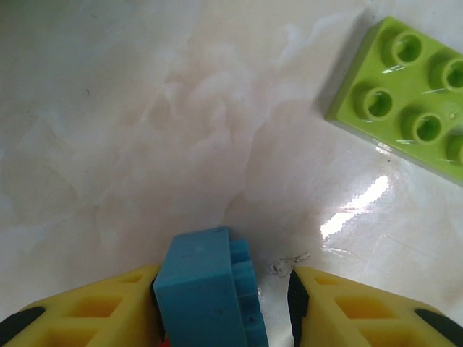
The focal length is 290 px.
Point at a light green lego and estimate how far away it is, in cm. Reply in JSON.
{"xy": [399, 97], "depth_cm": 8.2}
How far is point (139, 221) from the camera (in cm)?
9.7
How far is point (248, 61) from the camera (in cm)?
8.9
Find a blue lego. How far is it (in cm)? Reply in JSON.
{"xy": [205, 285], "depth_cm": 6.9}
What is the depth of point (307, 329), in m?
0.075
